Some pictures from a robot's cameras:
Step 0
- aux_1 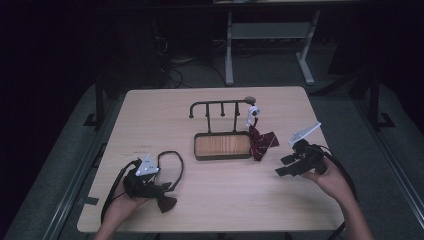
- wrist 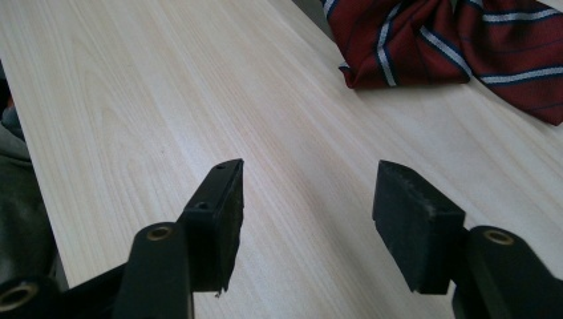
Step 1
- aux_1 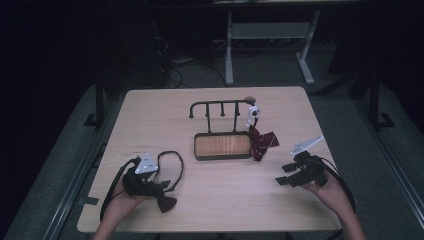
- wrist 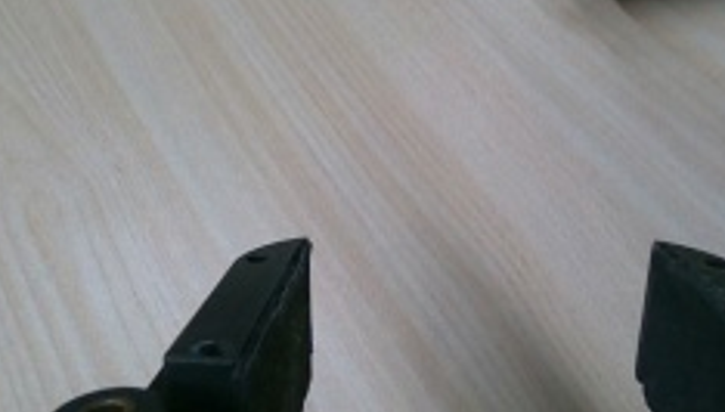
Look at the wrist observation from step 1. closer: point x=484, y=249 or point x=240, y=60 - point x=484, y=249
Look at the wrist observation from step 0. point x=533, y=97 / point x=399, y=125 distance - 7 cm
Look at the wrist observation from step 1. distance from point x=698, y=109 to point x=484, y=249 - 6 cm
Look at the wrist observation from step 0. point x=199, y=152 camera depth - 19 cm
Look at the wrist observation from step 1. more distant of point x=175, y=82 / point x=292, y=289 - point x=175, y=82
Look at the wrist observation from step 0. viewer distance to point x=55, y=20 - 26 cm
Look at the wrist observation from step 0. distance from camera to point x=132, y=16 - 24 cm
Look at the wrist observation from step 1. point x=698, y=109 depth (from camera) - 15 cm
